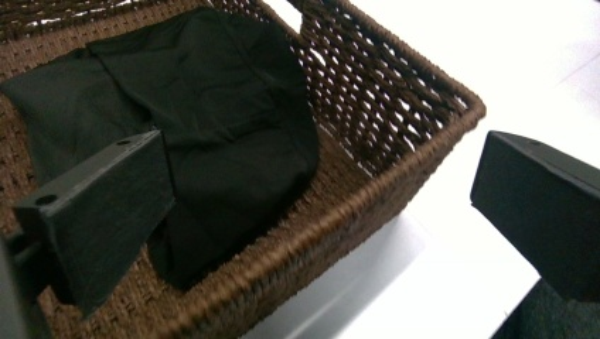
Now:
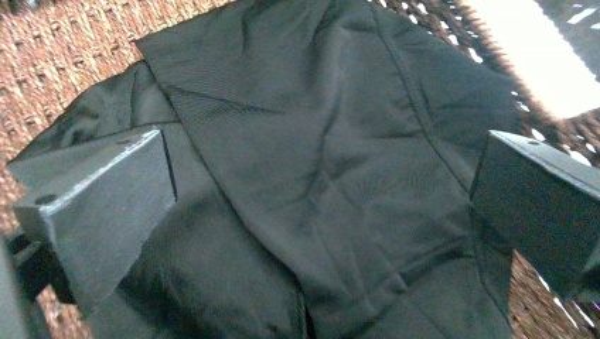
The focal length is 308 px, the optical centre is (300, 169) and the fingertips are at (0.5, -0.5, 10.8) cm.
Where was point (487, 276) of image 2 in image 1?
[296, 139]
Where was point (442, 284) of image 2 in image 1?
[260, 140]
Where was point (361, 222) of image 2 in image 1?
[200, 100]
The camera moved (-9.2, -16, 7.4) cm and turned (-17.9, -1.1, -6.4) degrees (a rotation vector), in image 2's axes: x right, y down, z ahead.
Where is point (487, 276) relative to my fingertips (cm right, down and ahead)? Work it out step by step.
In image 1: (296, 139)
Lens distortion: small
Corrected for the turn = (296, 139) rotated by (17.9, 1.1, 6.4) degrees = (311, 36)
Shift in y = 36 - 276 = -240 px
Pixels from centre = 36 - 169 = -133 px
Depth = (focal length · move down - pixels from centre · move ahead) / shift = (308 · (-16) - (-133) · 7.4) / (-240) = (-4928 - (-984.2)) / (-240) = -3943.8 / (-240) = 16.4 cm
Right of the camera = (x - centre x) · depth / focal length = (487 - 300) · 16.4 / 308 = 10.0 cm
Down from the camera = (y - centre y) · depth / focal length = (276 - 169) · 16.4 / 308 = 5.7 cm
From the fingertips = (right, down, depth) - fingertips = (10.0, 5.7, 16.4) - (0.5, -0.5, 10.8) = (9.5, 6.2, 5.6) cm
Would closing now pinch that exact spot? no
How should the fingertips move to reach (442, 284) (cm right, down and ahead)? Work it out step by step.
In image 1: (260, 140)
Lens distortion: small
Corrected for the turn = (260, 140) rotated by (17.9, 1.1, 6.4) degrees = (272, 32)
Shift in y = 32 - 284 = -252 px
Pixels from centre = 32 - 169 = -137 px
Depth = (focal length · move down - pixels from centre · move ahead) / shift = (308 · (-16) - (-137) · 7.4) / (-252) = (-4928 - (-1013.8)) / (-252) = -3914.2 / (-252) = 15.5 cm
Right of the camera = (x - centre x) · depth / focal length = (442 - 300) · 15.5 / 308 = 7.1 cm
Down from the camera = (y - centre y) · depth / focal length = (284 - 169) · 15.5 / 308 = 5.8 cm
From the fingertips = (right, down, depth) - fingertips = (7.1, 5.8, 15.5) - (0.5, -0.5, 10.8) = (6.6, 6.3, 4.7) cm
Would closing now pinch that exact spot? no
